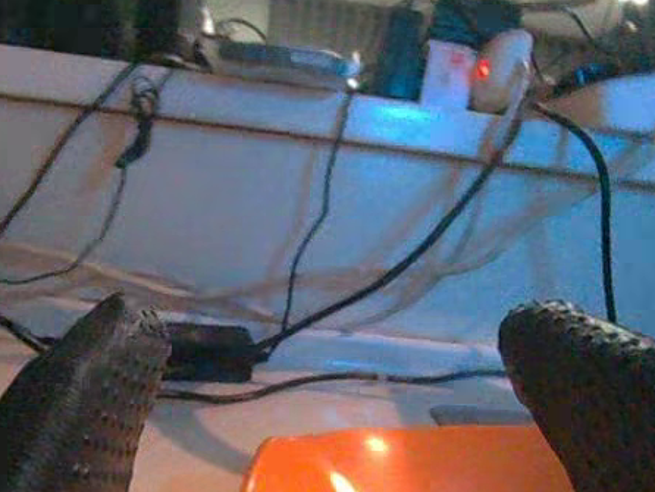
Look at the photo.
Query: I want to know how far point (626, 472) is from the camera.
Result: Approx. 7.1 centimetres.
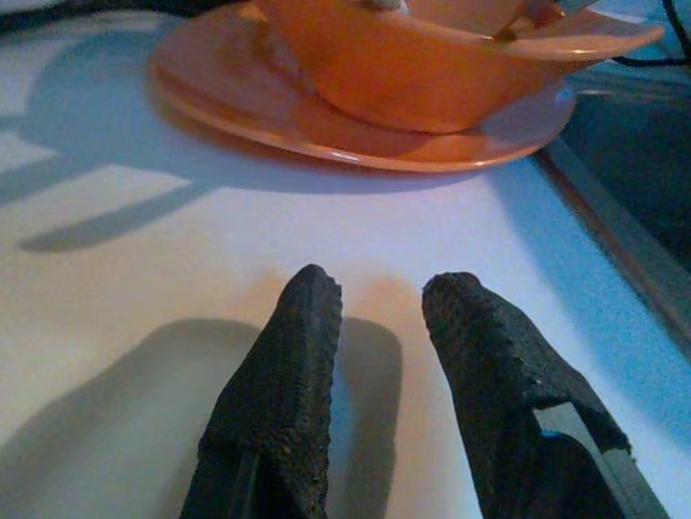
Query: I want to know how far point (242, 300) is from the camera.
Result: Approx. 12.5 centimetres.
